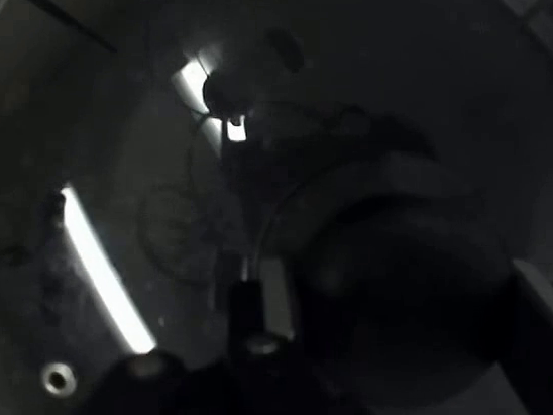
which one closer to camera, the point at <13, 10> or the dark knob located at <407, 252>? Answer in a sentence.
Between the point at <13, 10> and the dark knob located at <407, 252>, the one that comes first in depth is the dark knob located at <407, 252>.
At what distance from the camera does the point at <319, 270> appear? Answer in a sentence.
The distance between the camera and the point at <319, 270> comes out to 6.2 inches.
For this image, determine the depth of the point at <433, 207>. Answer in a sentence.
Seen from the camera, the point at <433, 207> lies at a depth of 6.3 inches.
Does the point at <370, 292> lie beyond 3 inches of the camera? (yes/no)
Yes
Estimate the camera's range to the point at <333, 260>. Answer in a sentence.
The estimated depth of the point at <333, 260> from the camera is 6.2 inches.
